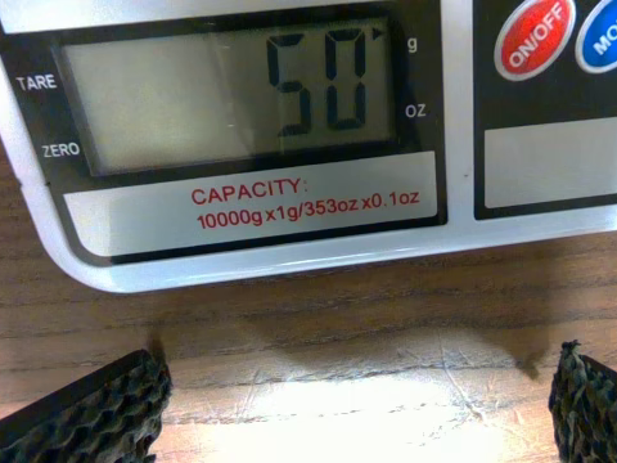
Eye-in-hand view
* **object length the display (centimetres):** 5.1
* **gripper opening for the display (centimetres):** 2.0
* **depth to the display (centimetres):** 6.8
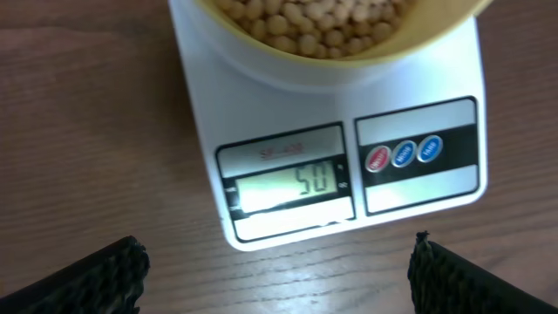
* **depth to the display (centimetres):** 15.3
